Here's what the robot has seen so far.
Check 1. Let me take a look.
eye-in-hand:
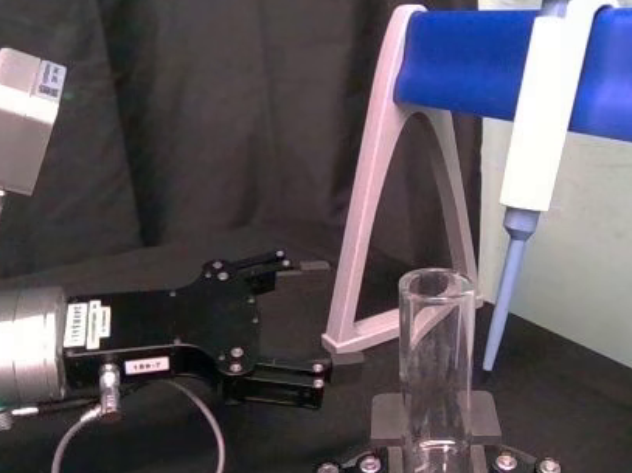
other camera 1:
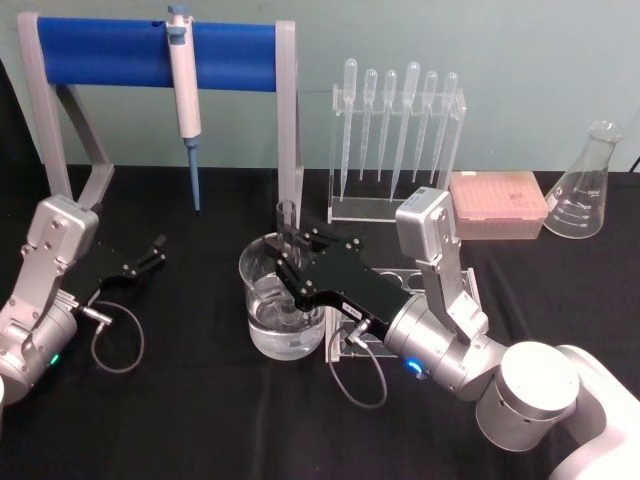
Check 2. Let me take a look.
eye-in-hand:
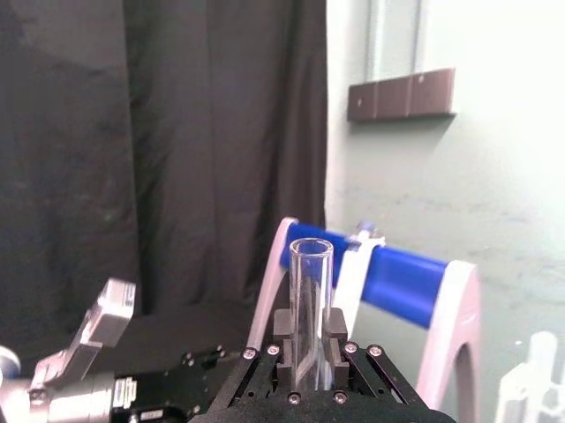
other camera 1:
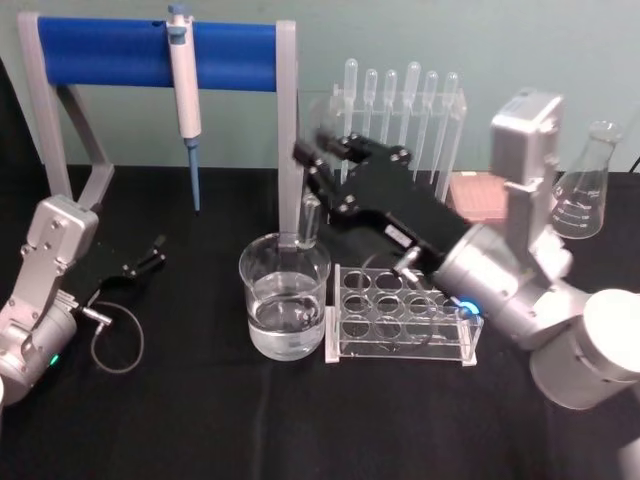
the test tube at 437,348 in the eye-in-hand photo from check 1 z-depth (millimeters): 137
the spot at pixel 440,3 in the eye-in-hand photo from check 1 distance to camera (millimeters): 807
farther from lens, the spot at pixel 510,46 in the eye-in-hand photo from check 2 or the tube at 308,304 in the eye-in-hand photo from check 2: spot at pixel 510,46 in the eye-in-hand photo from check 2
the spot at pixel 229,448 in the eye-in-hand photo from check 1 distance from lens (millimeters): 414
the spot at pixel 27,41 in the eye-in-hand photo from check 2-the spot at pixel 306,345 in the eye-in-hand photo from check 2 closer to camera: spot at pixel 306,345 in the eye-in-hand photo from check 2
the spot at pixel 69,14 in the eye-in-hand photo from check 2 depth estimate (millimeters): 596
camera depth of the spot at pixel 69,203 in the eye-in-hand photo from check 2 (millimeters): 655
